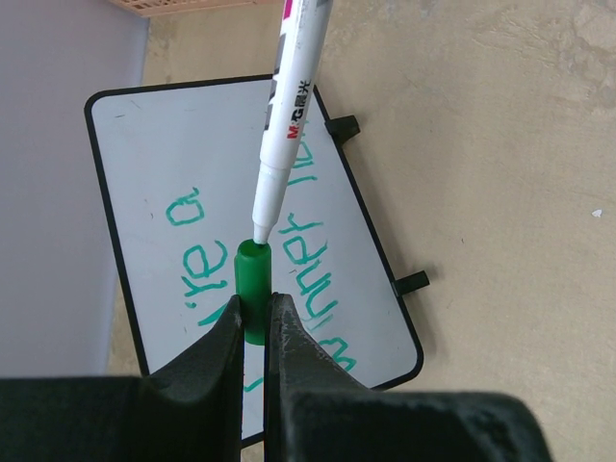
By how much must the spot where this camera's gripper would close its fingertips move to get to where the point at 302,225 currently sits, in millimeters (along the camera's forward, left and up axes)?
(198, -10, 31)

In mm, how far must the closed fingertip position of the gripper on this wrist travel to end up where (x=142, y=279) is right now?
179

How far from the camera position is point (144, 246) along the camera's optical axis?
0.988 ft

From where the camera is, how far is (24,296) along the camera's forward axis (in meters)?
0.572

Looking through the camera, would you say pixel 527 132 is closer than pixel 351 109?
Yes

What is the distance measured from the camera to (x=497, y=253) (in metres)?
0.329

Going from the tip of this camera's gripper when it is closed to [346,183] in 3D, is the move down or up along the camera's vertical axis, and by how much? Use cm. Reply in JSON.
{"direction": "up", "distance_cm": 6.9}

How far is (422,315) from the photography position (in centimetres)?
36.1

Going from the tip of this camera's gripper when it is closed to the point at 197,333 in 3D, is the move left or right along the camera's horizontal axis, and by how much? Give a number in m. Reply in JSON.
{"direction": "left", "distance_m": 0.064}

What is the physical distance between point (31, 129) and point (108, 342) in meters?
0.350

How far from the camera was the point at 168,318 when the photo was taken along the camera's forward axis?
28.9cm

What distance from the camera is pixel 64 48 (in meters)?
0.564

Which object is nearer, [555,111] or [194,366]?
[194,366]

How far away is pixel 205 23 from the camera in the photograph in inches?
21.50

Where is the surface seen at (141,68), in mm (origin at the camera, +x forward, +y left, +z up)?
(658, 270, 263)

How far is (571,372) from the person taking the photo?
298mm

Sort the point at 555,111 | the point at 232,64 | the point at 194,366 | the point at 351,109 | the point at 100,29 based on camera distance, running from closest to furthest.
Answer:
the point at 194,366 < the point at 555,111 < the point at 351,109 < the point at 232,64 < the point at 100,29

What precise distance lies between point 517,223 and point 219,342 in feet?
0.952

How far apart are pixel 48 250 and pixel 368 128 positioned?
497mm

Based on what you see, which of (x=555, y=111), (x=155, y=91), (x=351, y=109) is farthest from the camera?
(x=351, y=109)

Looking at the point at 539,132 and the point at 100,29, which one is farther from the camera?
the point at 100,29

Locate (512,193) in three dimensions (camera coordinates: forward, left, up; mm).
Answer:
(324, -157, 28)

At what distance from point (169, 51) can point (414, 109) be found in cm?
39.7

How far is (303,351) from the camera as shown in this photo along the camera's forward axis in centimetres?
9.1

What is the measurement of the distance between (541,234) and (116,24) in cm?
64.0

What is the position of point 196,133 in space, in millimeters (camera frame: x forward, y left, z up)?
(347, 95, 83)

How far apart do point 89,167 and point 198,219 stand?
39.7 cm
